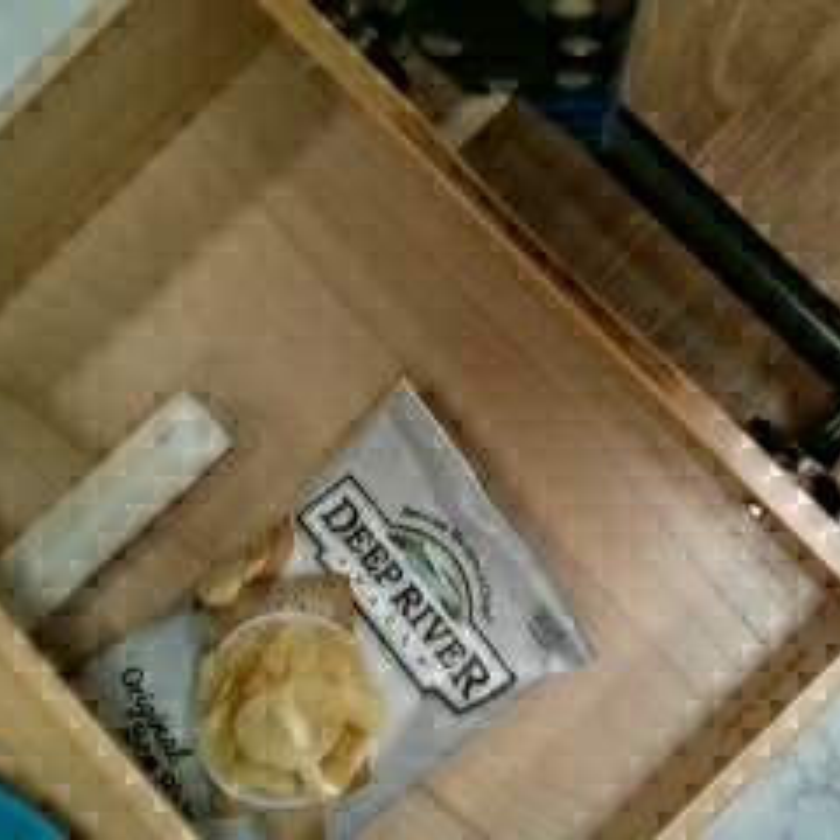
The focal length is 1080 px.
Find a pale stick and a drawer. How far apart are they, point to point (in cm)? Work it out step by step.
Pale stick: at (106, 509), depth ≈ 41.5 cm
Drawer: at (316, 246), depth ≈ 45.3 cm
Difference in the image plane ≈ 12.9 cm
Depth difference = 45.3 - 41.5 = 3.8 cm
Distance = √(difference in the image plane² + depth difference²) = √(12.9² + 3.8²) = 13.4 cm
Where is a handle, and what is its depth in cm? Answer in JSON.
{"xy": [768, 299], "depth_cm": 37.8}
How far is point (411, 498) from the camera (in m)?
0.42
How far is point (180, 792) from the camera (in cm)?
39.5
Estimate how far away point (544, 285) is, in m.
0.36
